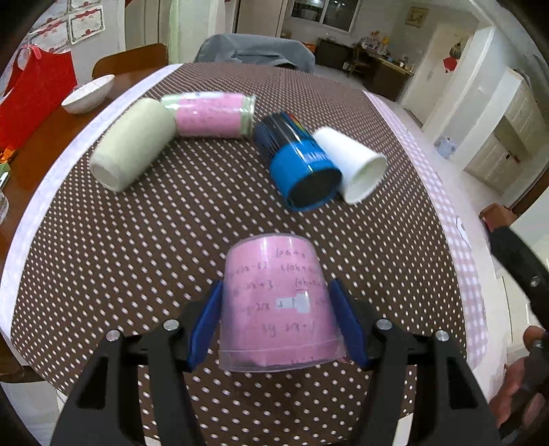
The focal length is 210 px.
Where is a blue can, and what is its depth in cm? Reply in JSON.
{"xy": [304, 174], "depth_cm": 18.1}
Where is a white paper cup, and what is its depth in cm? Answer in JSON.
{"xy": [364, 175], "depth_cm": 25.1}
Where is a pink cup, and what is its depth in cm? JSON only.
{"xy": [279, 324], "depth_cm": 8.4}
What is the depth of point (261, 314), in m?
0.087
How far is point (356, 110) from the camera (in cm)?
42.7
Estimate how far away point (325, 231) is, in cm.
22.2
